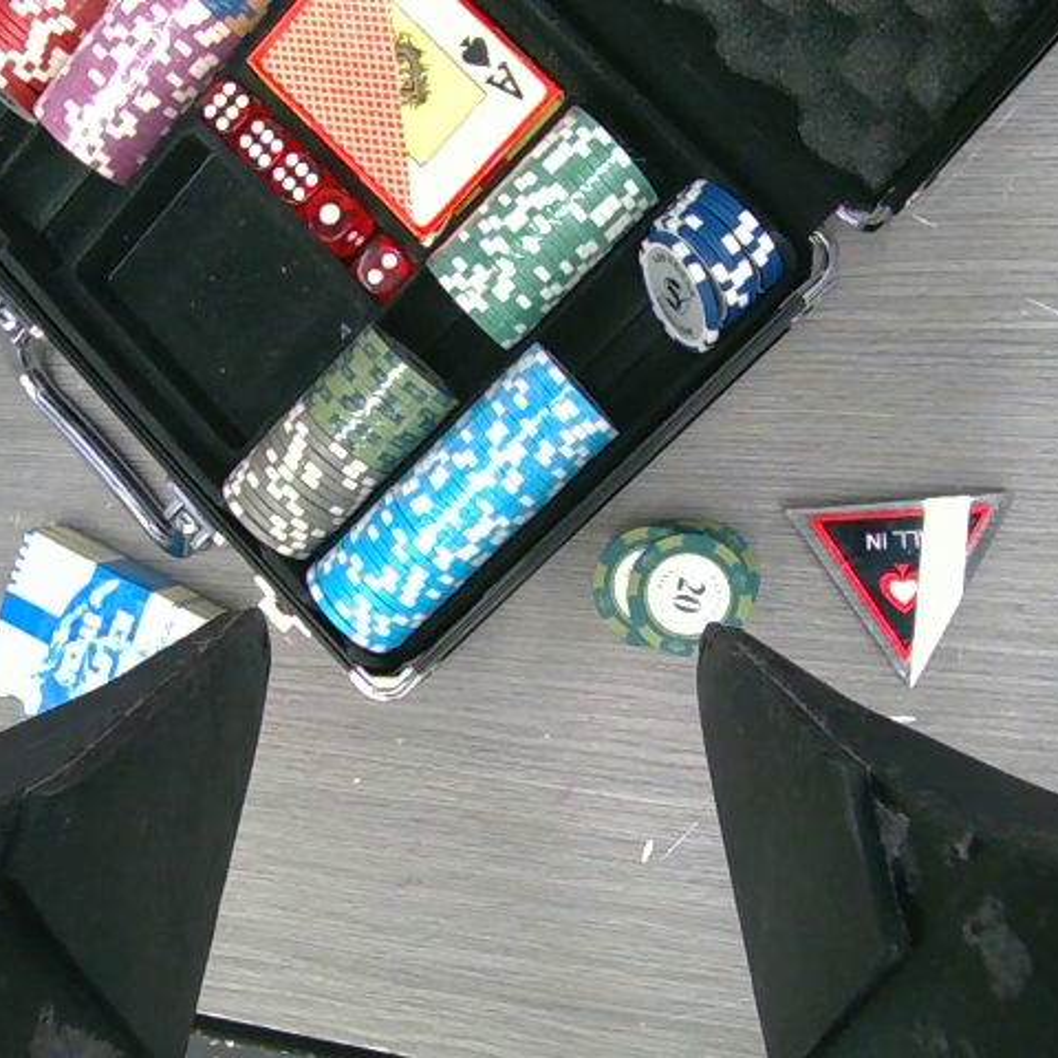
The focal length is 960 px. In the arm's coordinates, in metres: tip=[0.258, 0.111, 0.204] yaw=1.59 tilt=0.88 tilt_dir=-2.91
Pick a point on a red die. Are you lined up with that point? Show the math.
Red die: at (336, 219)
Going straight down, the gripper lands at: (611, 571)
Error right in the image ≈ -0.092 m
Error up in the image ≈ 0.119 m
Image right, in the arm's axes = (cos(yaw), sin(yaw)) = (cos(1.59), sin(1.59)) = (-0.019, 1.000)
Image up, in the arm's axes = (-sin(yaw), cos(yaw)) = (-1.000, -0.019)
Move = error right · image right + error up · image up = -0.092 · (-0.019, 1.000) + 0.119 · (-1.000, -0.019) = (-0.117, -0.094) m
New position = tip + move = (0.258, 0.111) + (-0.117, -0.094) = (0.141, 0.017) m
Length of the move = √((-0.117)² + (-0.094)²) = 0.150 m
Lined up (within 0.02 m)? 0.150 ≥ 0.02, so no
